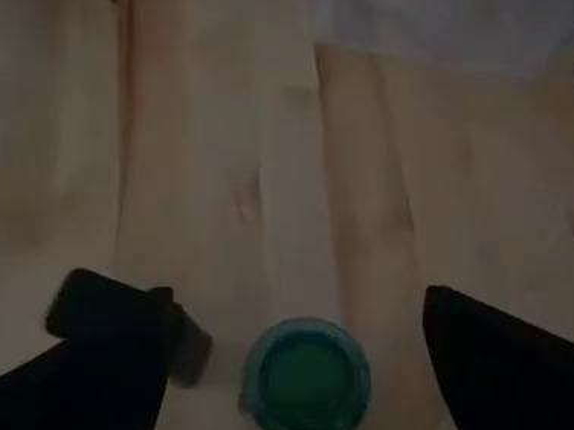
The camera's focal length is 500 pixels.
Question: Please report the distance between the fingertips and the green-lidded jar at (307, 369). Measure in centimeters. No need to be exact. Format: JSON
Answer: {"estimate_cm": 7}

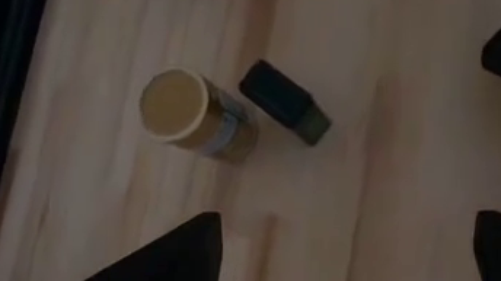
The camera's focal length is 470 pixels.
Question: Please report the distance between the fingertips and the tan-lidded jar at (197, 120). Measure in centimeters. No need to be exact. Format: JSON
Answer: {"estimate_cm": 25}

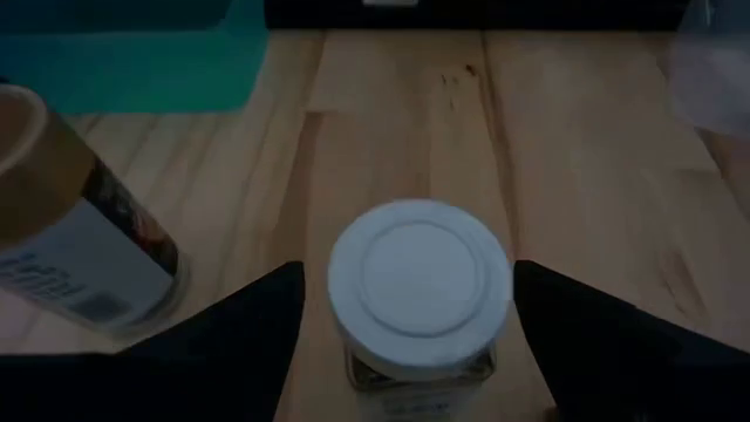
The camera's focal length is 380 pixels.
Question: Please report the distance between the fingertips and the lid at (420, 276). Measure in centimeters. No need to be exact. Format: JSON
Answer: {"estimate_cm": 2}

